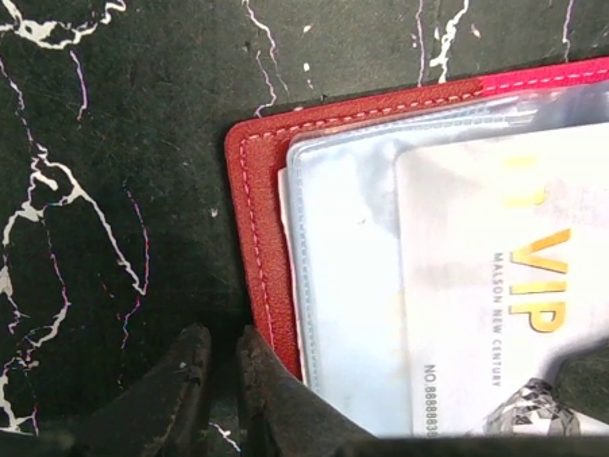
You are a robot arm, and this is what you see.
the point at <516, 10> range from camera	13.3 centimetres.
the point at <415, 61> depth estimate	13.2 centimetres.
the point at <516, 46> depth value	13.6 centimetres.
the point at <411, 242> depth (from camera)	13.8 centimetres.
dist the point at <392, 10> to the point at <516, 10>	2.7 centimetres.
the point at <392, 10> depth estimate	12.7 centimetres.
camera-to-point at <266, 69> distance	12.5 centimetres.
